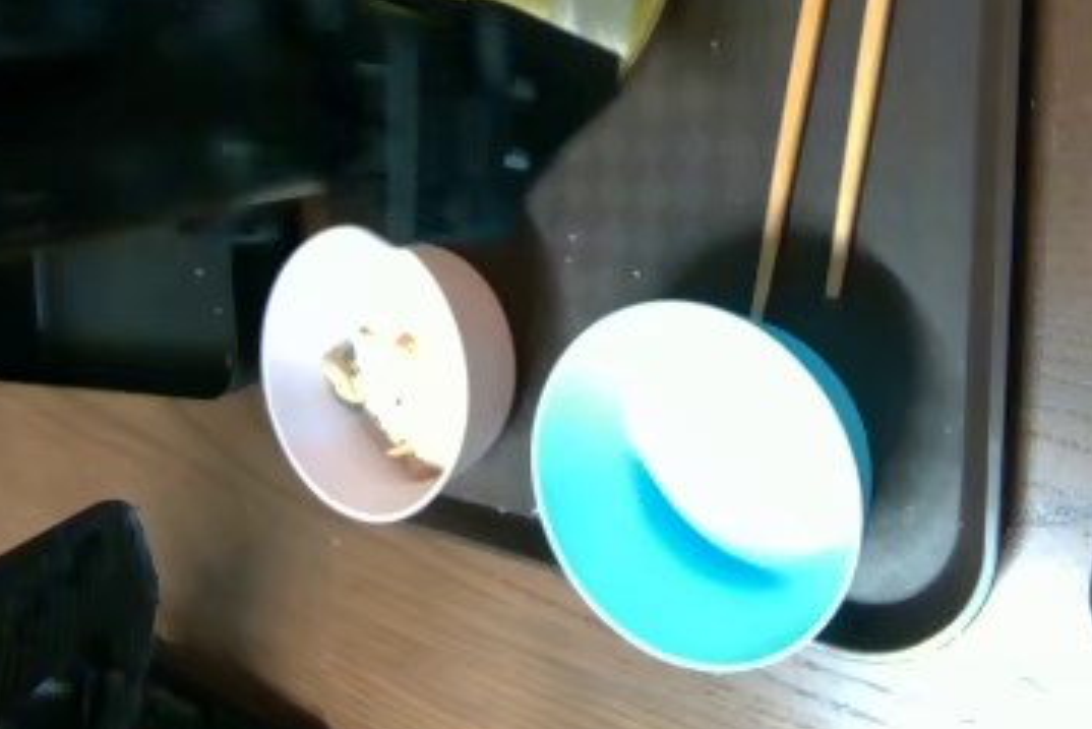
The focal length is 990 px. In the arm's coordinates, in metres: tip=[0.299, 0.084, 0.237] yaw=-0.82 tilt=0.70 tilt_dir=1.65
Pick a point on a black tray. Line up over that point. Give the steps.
Black tray: pixel (645, 215)
Going straight down, the gripper lands at: (1050, 326)
Error right in the image ≈ -0.141 m
Error up in the image ≈ 0.032 m
Image right, in the arm's axes = (cos(yaw), sin(yaw)) = (cos(-0.82), sin(-0.82)) = (0.682, -0.731)
Image up, in the arm's axes = (-sin(yaw), cos(yaw)) = (0.731, 0.682)
Move = error right · image right + error up · image up = -0.141 · (0.682, -0.731) + 0.032 · (0.731, 0.682) = (-0.073, 0.125) m
Goal = tip + move = (0.299, 0.084) + (-0.073, 0.125) = (0.226, 0.209) m
Distance to move = √((-0.073)² + 0.125²) = 0.145 m
Lined up before moving (within 0.02 m)? 0.145 ≥ 0.02, so no
